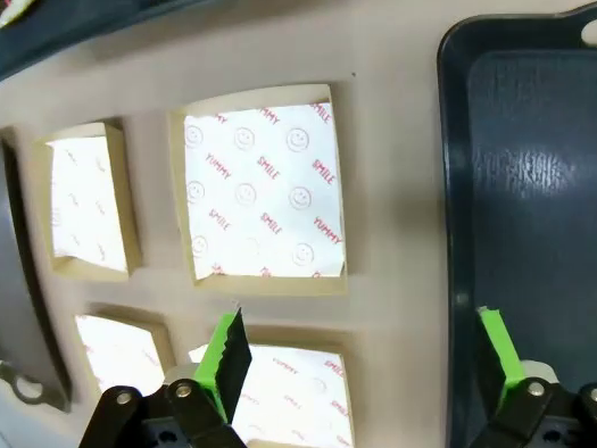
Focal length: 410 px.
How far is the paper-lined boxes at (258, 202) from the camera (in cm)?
32.8
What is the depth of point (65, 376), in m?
0.430
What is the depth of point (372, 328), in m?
0.318
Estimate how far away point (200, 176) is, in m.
0.325
